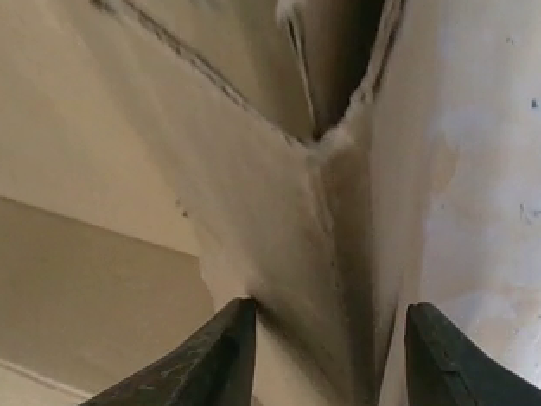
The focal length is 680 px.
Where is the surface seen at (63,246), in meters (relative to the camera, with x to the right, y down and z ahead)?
(-0.080, 0.017, 0.270)

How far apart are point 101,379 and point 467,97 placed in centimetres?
15.9

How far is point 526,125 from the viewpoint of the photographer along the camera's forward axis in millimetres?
211

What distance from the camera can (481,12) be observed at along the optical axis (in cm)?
21.4

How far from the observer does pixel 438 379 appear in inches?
3.94

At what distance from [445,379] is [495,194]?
13.4cm

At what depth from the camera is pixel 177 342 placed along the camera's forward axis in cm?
24.3

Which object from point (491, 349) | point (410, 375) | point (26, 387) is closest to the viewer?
point (410, 375)

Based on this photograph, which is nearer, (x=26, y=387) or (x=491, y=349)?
(x=491, y=349)

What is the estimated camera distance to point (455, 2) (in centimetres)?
21.6

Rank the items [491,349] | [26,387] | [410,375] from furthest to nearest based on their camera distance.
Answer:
[26,387]
[491,349]
[410,375]

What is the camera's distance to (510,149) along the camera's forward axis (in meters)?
0.21

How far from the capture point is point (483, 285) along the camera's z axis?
22.1 cm

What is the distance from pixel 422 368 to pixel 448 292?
0.377ft

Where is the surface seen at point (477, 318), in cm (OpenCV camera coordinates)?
(7.0, 3.9, 22.2)

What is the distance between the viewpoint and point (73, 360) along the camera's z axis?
0.25 metres

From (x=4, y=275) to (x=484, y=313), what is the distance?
0.18 meters

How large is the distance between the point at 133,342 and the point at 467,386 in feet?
0.57

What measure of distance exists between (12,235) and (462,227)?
17.4 cm

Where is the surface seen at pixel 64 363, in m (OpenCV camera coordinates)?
(-0.073, 0.058, 0.249)

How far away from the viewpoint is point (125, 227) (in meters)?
0.26
